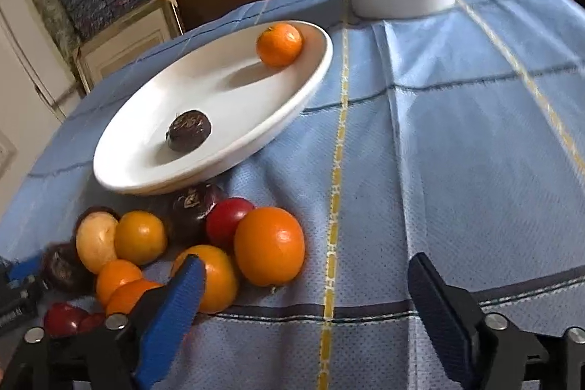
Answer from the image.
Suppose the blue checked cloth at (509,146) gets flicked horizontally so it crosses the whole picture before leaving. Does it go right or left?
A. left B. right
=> A
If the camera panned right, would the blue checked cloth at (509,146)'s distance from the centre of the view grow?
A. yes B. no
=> B
